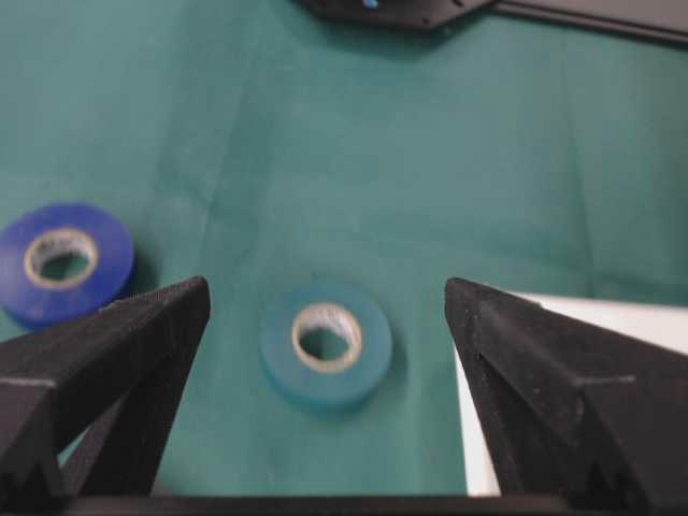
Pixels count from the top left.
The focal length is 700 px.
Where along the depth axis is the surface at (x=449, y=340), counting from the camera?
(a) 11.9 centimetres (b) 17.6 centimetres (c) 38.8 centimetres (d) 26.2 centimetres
(c)

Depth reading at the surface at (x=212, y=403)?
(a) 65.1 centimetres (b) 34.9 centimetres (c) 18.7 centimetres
(b)

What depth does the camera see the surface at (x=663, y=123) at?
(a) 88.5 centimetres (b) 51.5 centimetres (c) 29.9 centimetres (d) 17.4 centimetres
(b)

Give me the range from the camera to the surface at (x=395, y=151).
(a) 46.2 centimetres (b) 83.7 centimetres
(a)

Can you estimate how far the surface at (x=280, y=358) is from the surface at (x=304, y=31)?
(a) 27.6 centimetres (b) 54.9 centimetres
(a)

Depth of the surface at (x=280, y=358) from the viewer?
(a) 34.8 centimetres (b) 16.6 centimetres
(a)

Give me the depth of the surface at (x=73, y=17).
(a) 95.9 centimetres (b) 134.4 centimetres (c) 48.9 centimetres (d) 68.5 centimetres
(c)

